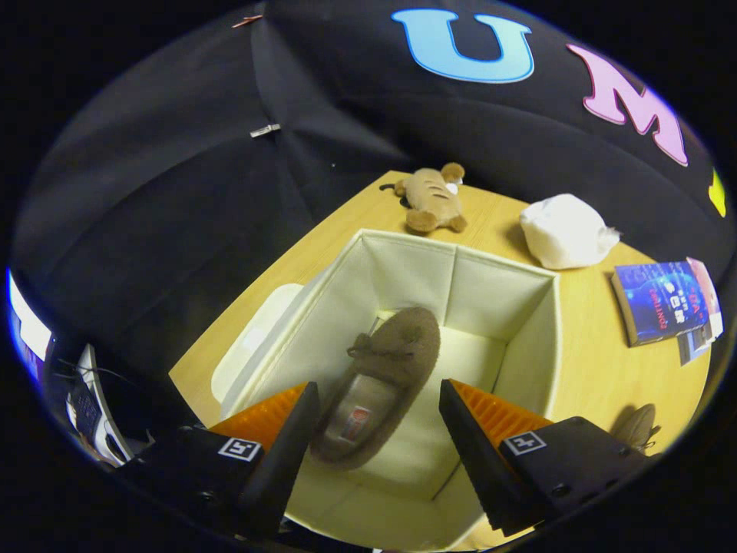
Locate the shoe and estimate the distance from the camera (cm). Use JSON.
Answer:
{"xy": [384, 376], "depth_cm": 22.4}

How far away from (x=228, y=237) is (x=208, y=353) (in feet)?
1.558

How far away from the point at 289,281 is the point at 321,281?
26.0 cm

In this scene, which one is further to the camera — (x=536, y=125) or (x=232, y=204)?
(x=232, y=204)

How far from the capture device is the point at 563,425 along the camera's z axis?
6.0 cm

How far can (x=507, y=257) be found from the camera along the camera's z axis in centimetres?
39.8

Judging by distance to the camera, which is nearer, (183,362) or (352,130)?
(183,362)

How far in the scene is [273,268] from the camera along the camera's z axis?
47.4 cm

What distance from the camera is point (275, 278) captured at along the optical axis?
451 mm

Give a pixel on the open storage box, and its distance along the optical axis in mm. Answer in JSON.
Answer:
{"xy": [496, 284], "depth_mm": 201}

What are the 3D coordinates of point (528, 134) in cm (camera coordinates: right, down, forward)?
(35.9, -38.4, 39.9)

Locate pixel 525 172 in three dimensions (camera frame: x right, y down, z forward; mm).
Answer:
(384, -304, 487)

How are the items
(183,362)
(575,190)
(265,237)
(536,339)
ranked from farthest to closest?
(265,237), (575,190), (183,362), (536,339)

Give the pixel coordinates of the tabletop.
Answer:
(595, 360)

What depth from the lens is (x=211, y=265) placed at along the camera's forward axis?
0.671m

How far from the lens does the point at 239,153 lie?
0.617m

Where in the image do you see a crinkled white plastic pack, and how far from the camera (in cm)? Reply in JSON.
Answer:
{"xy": [565, 230], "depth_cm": 29.2}

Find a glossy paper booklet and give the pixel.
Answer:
(660, 302)

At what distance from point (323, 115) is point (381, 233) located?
699 mm

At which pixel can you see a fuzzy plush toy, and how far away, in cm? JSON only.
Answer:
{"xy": [433, 198], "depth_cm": 45.1}

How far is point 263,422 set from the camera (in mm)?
90

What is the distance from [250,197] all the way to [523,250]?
0.761 metres

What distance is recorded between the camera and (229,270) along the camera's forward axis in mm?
721
